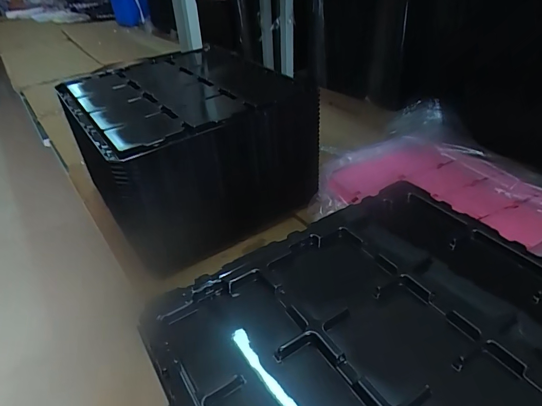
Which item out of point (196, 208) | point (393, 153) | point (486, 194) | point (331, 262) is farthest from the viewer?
point (393, 153)

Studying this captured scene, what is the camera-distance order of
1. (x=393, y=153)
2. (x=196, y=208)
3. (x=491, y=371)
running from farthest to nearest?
1. (x=393, y=153)
2. (x=196, y=208)
3. (x=491, y=371)

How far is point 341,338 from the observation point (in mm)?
301

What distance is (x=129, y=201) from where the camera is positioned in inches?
21.81

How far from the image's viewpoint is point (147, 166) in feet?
1.587

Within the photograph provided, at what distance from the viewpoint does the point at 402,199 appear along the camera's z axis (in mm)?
432

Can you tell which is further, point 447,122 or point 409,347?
point 447,122

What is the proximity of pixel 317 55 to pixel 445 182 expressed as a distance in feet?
1.945

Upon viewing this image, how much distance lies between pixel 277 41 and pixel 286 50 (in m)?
0.032

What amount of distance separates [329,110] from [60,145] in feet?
2.560

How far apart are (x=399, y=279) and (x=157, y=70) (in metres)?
0.576

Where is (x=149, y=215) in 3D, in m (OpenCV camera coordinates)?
(-0.185, 0.019, 0.578)

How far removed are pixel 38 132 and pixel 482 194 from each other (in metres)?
1.085

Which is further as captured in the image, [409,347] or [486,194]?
[486,194]

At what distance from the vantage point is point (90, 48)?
1.607 m

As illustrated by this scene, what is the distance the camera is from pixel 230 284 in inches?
13.82

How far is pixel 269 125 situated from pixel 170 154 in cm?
15.0

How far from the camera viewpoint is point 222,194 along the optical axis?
596 mm

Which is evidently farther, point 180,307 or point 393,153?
point 393,153

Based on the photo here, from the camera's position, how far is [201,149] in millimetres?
515

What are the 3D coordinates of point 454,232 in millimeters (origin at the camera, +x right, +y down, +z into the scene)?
(190, 31, 393)

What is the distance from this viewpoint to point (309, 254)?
1.276 feet

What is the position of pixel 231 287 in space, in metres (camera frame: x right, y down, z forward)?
(-0.037, 0.078, 0.352)
